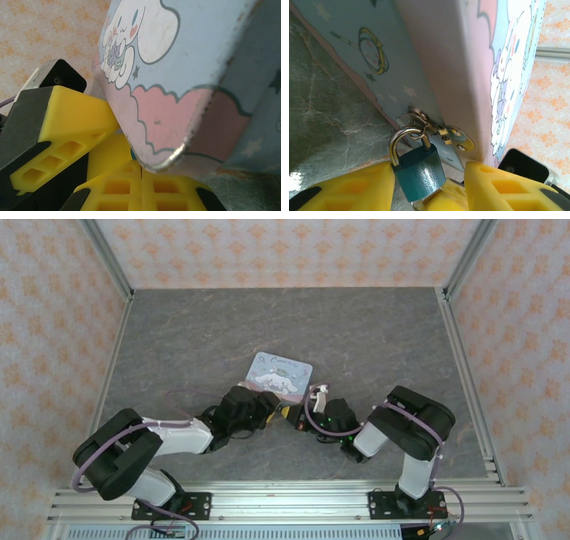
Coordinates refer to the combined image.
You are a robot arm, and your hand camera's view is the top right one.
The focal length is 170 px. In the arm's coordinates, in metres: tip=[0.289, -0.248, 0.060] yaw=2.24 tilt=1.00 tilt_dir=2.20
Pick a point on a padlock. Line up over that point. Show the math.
Padlock: at (421, 173)
Going straight down, the gripper lands at: (429, 169)
Gap right in the picture ~ -0.006 m
Gap up in the picture ~ 0.004 m
Picture right, in the arm's axes = (cos(yaw), sin(yaw)) = (cos(2.24), sin(2.24)) = (-0.620, 0.784)
Picture up, in the arm's axes = (-sin(yaw), cos(yaw)) = (-0.784, -0.620)
Move = gap right * picture right + gap up * picture up = -0.006 * (-0.620, 0.784) + 0.004 * (-0.784, -0.620) = (0.001, -0.007) m
Goal = tip + move = (0.289, -0.248) + (0.001, -0.007) = (0.290, -0.255) m
Length of the move = sqrt(0.001**2 + (-0.007)**2) = 0.007 m
Lined up to begin with (within 0.02 m)? 0.007 < 0.02, so yes
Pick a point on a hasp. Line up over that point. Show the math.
Hasp: at (454, 137)
Going straight down, the gripper lands at: (429, 169)
Gap right in the picture ~ 0.007 m
Gap up in the picture ~ 0.022 m
Picture right, in the arm's axes = (cos(yaw), sin(yaw)) = (cos(2.24), sin(2.24)) = (-0.620, 0.784)
Picture up, in the arm's axes = (-sin(yaw), cos(yaw)) = (-0.784, -0.620)
Move = gap right * picture right + gap up * picture up = 0.007 * (-0.620, 0.784) + 0.022 * (-0.784, -0.620) = (-0.022, -0.008) m
Goal = tip + move = (0.289, -0.248) + (-0.022, -0.008) = (0.267, -0.256) m
Length of the move = sqrt((-0.022)**2 + (-0.008)**2) = 0.023 m
Lined up to begin with (within 0.02 m)? 0.023 >= 0.02, so no
